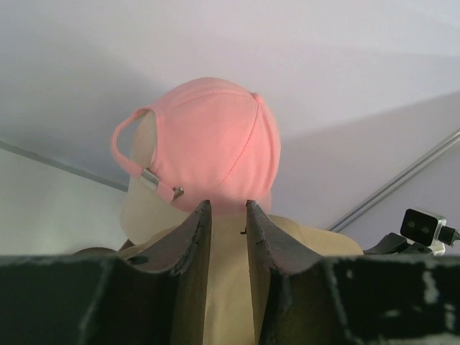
Q1. How far would the fingers have to move in a straight line to touch the pink hat seen at (216, 154)? Round it. Reply in plain English.
A1. Distance from the claw tips to the pink hat seen at (216, 154) is estimated at 13 cm.

